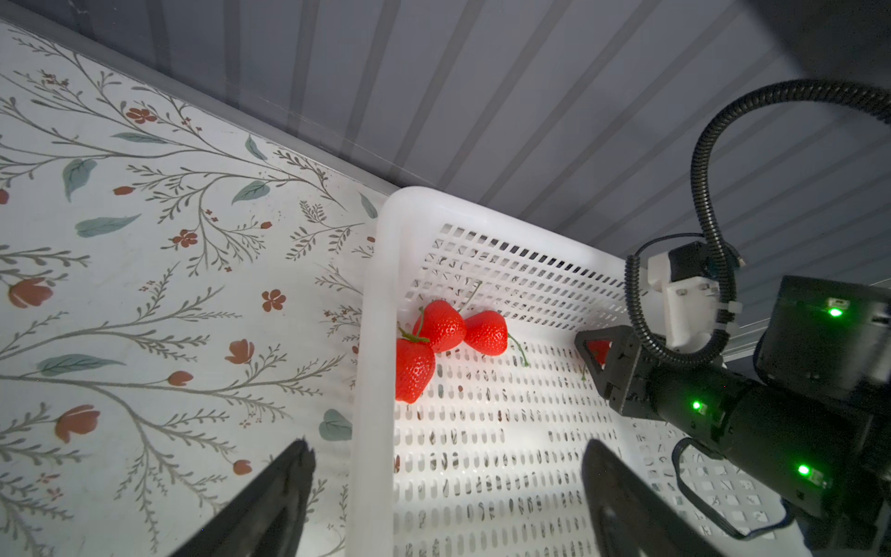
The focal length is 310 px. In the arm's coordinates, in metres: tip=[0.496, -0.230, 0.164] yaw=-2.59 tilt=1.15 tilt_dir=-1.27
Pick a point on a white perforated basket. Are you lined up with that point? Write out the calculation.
White perforated basket: pixel (381, 270)
Spot straight below the gripper: (393, 469)
Gap right in the image ≈ -0.018 m
Gap up in the image ≈ 0.083 m
Image right, in the arm's axes = (cos(yaw), sin(yaw)) = (cos(-2.59), sin(-2.59)) = (-0.852, -0.524)
Image up, in the arm's axes = (-sin(yaw), cos(yaw)) = (0.524, -0.852)
Move = gap right · image right + gap up · image up = -0.018 · (-0.852, -0.524) + 0.083 · (0.524, -0.852) = (0.059, -0.061) m
New position = tip + move = (0.496, -0.230) + (0.059, -0.061) = (0.555, -0.291) m
Length of the move = √(0.059² + (-0.061)²) = 0.085 m
Lined up (within 0.02 m)? 0.085 ≥ 0.02, so no
